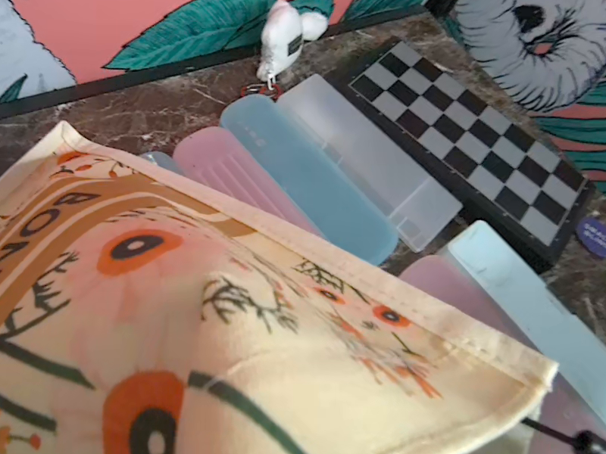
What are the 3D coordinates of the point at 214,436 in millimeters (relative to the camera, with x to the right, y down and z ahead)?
(-15, 32, 84)

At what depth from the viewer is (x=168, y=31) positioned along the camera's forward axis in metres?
0.56

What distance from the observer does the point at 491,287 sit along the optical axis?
0.55 meters

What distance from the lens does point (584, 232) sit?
2.173 ft

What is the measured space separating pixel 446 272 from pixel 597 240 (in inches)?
8.74

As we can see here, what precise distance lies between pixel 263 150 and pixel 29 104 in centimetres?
25.4

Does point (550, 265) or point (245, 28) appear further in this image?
point (245, 28)

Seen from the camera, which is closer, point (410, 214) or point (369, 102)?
point (410, 214)

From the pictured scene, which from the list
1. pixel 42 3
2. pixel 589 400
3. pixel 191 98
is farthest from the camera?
pixel 191 98

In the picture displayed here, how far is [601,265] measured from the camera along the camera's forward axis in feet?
2.14

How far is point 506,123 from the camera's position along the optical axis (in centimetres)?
67.6

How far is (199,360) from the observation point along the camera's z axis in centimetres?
9.9

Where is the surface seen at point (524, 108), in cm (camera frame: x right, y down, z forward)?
(30.8, -16.7, 83.5)

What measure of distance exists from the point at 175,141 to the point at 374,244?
223 mm

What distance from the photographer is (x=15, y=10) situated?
16.54 inches

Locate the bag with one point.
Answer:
(17,342)

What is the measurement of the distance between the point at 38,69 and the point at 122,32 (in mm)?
100

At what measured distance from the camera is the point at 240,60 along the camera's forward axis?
24.79 inches
